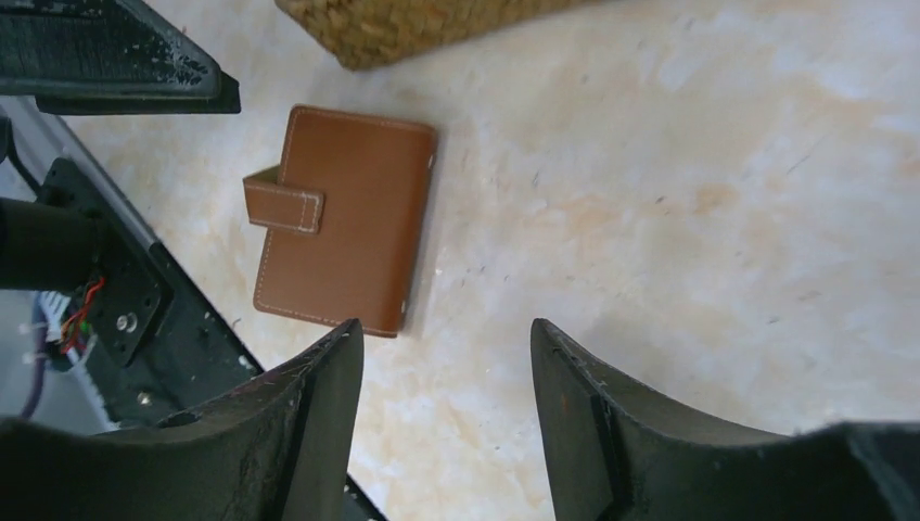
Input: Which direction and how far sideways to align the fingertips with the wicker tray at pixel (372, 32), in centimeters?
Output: 3.7 cm to the left.
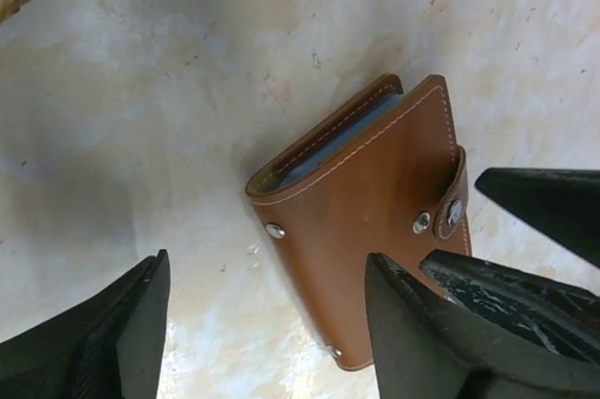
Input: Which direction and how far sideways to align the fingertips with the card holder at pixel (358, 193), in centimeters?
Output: 3.1 cm to the right.
